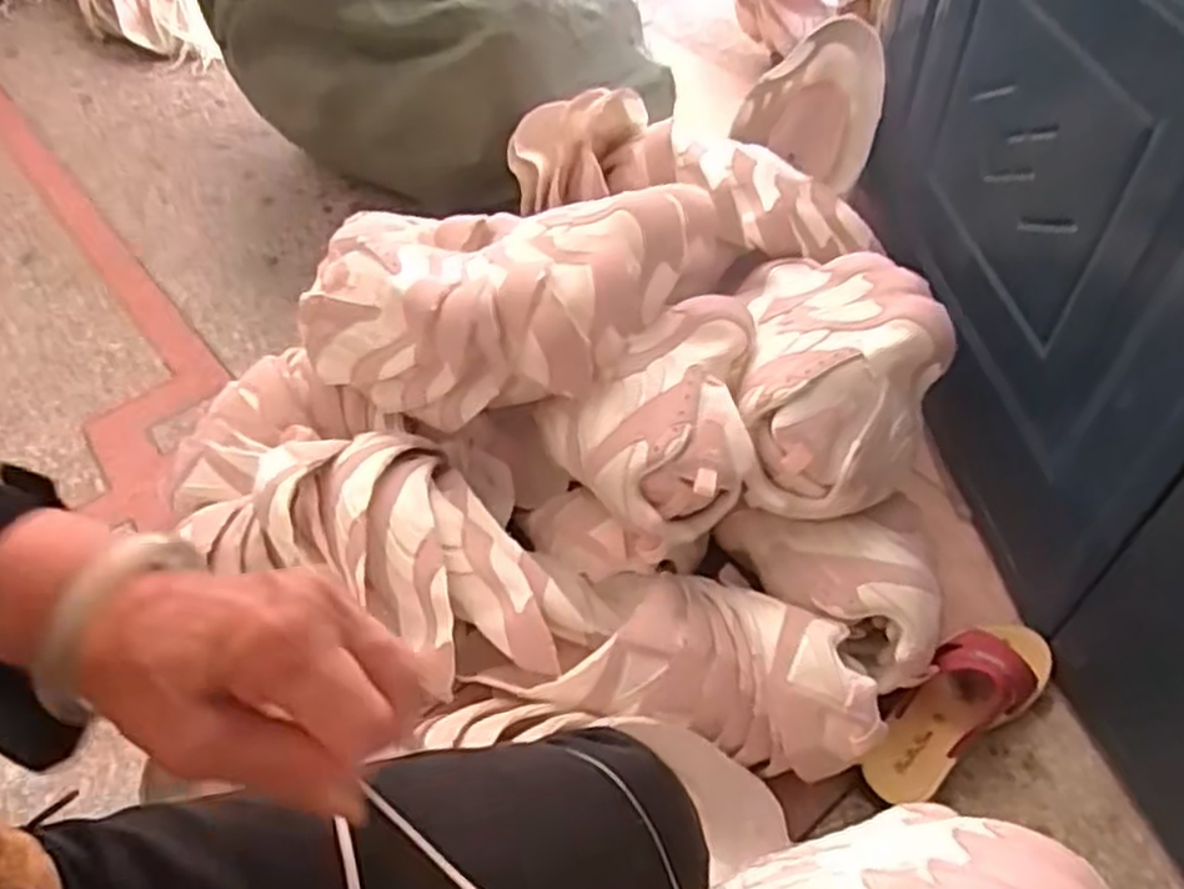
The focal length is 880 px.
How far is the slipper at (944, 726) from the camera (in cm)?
77.0
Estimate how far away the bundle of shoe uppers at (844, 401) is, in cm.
81.6
